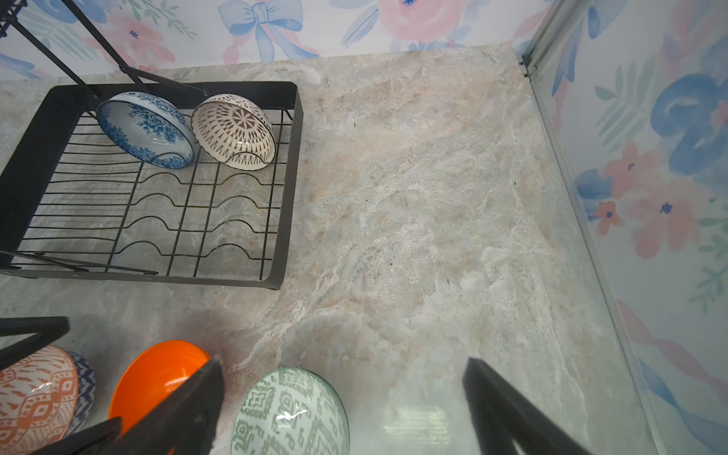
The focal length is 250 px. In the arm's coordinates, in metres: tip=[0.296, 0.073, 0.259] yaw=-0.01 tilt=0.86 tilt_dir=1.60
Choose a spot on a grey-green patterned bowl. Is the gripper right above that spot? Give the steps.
Grey-green patterned bowl: at (292, 416)
Where the gripper would land: (353, 350)
Gap right in the image ~ -0.066 m
Gap up in the image ~ -0.059 m
Image right, in the arm's axes = (cos(yaw), sin(yaw)) = (cos(-0.01), sin(-0.01)) = (1.000, -0.010)
Image up, in the arm's axes = (-sin(yaw), cos(yaw)) = (0.010, 1.000)
Move = gap right * image right + gap up * image up = -0.066 * (1.000, -0.010) + (-0.059) * (0.010, 1.000) = (-0.067, -0.058) m
Target = tip + move = (0.296, 0.073) + (-0.067, -0.058) = (0.229, 0.015) m
Distance to move = sqrt((-0.067)**2 + (-0.058)**2) = 0.089 m
Lined up (within 0.02 m)? 0.089 >= 0.02, so no
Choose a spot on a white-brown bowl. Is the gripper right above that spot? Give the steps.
White-brown bowl: at (231, 125)
Where the gripper would land: (353, 350)
Gap right in the image ~ -0.179 m
Gap up in the image ~ 0.298 m
Image right, in the arm's axes = (cos(yaw), sin(yaw)) = (cos(-0.01), sin(-0.01)) = (1.000, -0.010)
Image up, in the arm's axes = (-sin(yaw), cos(yaw)) = (0.010, 1.000)
Move = gap right * image right + gap up * image up = -0.179 * (1.000, -0.010) + 0.298 * (0.010, 1.000) = (-0.176, 0.300) m
Target = tip + move = (0.296, 0.073) + (-0.176, 0.300) = (0.120, 0.373) m
Distance to move = sqrt((-0.176)**2 + 0.300**2) = 0.348 m
Lined up (within 0.02 m)? 0.348 >= 0.02, so no
